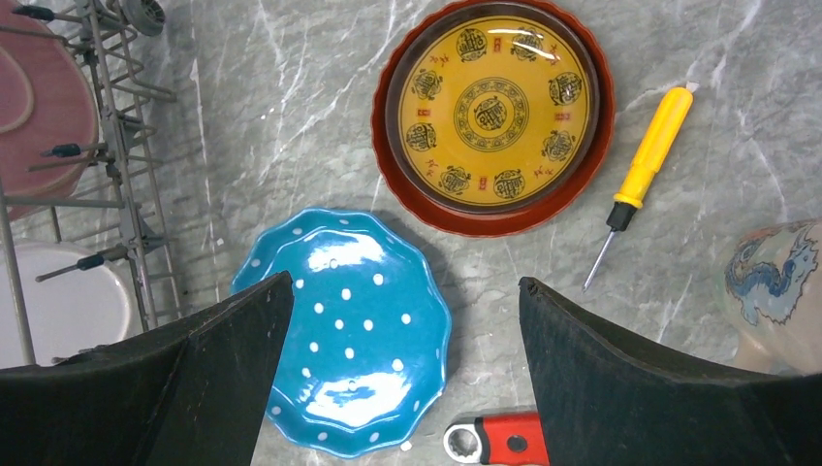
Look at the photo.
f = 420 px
If an object sitting exactly at the photo's centre swapped places with the dish rack near (95, 28), which way would the dish rack near (95, 28) move, left or right?
=> right
With pixel x increasing to the right, is the image centre's x minus the dish rack near (95, 28)'s x-coordinate negative or positive?
=> positive
